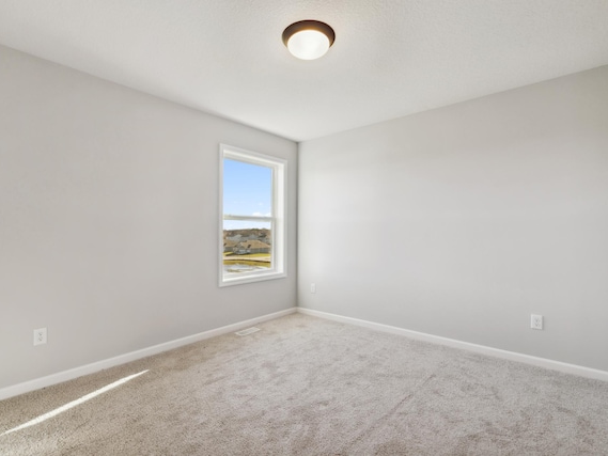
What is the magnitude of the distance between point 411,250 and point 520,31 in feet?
6.96

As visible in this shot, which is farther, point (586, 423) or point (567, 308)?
point (567, 308)

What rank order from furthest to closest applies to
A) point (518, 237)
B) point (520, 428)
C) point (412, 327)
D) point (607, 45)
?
point (412, 327) → point (518, 237) → point (607, 45) → point (520, 428)

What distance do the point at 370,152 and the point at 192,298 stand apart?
104 inches

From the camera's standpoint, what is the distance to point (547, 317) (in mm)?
2729

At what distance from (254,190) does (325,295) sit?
1691 millimetres

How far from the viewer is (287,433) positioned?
1854 millimetres

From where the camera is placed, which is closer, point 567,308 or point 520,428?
point 520,428

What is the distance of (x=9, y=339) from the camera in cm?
225

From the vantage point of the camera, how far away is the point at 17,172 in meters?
2.29

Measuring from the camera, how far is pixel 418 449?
173 cm

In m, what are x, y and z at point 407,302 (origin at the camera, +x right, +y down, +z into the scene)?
(1.15, 0.83, 3.57)

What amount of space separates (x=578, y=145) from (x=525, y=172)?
40cm

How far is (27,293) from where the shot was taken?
233cm

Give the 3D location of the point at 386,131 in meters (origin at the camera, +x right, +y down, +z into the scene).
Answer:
(0.96, -1.12, 3.75)

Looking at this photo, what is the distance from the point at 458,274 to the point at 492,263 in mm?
323

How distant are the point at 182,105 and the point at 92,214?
140cm

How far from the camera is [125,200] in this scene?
2863 mm

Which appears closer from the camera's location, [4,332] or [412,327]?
[4,332]

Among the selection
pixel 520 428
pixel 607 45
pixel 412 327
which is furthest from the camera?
pixel 412 327

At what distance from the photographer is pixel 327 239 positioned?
430cm

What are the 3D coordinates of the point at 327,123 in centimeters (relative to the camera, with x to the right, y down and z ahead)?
(28, -126, 384)

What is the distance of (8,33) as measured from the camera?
2115 mm
